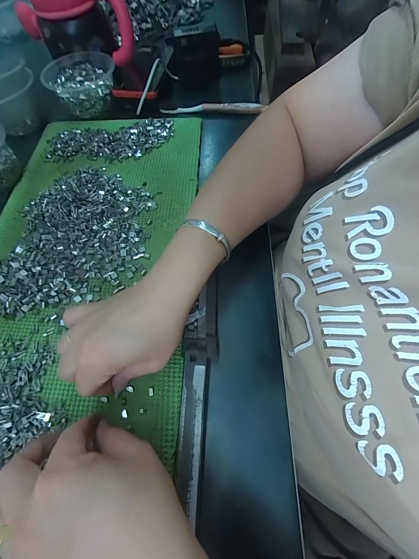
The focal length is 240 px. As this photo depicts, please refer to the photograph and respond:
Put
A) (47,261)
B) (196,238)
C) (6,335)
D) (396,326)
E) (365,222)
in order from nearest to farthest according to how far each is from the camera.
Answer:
(396,326)
(365,222)
(196,238)
(6,335)
(47,261)

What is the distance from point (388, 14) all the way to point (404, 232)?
0.163m

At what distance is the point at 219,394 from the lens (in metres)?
0.220

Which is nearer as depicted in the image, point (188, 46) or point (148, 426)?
point (148, 426)

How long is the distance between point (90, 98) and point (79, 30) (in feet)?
0.458

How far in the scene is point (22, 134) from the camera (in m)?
0.412

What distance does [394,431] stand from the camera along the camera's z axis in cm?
11.3

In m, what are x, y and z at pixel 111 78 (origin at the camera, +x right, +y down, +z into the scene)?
(-0.162, -0.330, 0.389)

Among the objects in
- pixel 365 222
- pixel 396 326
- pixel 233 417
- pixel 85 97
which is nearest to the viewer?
pixel 396 326

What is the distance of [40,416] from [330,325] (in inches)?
9.80

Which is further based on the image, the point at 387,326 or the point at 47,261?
the point at 47,261

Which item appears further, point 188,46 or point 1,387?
point 188,46

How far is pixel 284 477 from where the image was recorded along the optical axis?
194 mm

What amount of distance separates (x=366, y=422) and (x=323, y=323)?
0.056 metres

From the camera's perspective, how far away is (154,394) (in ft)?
0.698

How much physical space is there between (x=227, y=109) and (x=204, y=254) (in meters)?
0.339

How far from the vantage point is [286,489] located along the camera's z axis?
0.189 metres

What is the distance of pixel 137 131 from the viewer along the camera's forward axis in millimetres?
370

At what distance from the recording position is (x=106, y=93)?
38.8cm

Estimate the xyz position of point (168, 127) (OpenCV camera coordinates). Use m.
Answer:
(-0.065, -0.242, 0.376)

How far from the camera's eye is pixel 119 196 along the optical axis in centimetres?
31.7

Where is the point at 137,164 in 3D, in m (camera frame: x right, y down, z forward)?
(-0.106, -0.170, 0.348)
